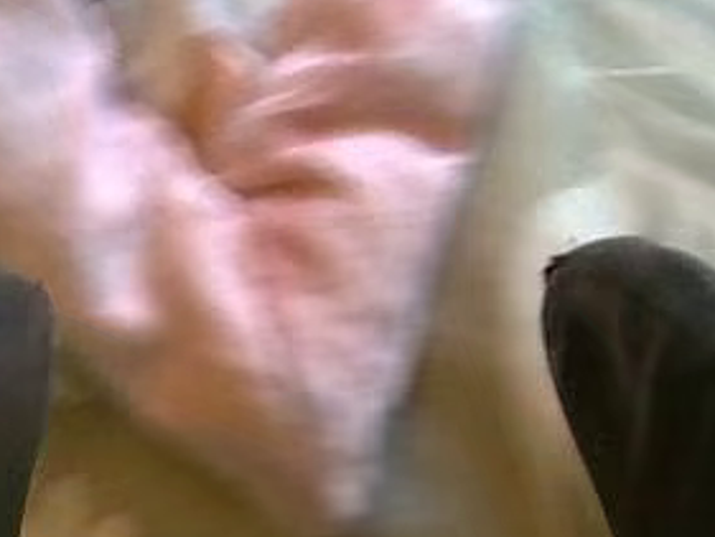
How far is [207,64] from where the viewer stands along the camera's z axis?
18.7cm

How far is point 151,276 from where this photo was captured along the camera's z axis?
0.168 meters

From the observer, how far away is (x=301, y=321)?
0.548 ft

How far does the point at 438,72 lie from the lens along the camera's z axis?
18.9cm

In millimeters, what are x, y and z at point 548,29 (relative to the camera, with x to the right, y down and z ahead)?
(39, -49, 219)

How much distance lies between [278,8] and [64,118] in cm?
4.6

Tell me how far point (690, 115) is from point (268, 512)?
12.0cm

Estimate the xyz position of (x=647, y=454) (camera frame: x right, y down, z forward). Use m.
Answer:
(0.023, 0.015, 0.083)

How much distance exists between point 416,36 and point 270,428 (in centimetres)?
7.6

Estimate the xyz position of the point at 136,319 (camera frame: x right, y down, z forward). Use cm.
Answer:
(-3.6, 0.9, 16.5)

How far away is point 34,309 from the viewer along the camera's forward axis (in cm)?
9.2

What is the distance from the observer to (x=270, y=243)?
0.172m

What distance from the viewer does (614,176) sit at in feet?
0.681

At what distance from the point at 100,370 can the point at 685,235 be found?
11.5 centimetres

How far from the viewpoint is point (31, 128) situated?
0.171 m

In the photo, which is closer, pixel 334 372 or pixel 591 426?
pixel 591 426

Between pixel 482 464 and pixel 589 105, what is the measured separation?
3.13 inches

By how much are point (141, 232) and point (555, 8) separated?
105mm

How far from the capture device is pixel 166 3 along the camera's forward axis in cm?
19.0
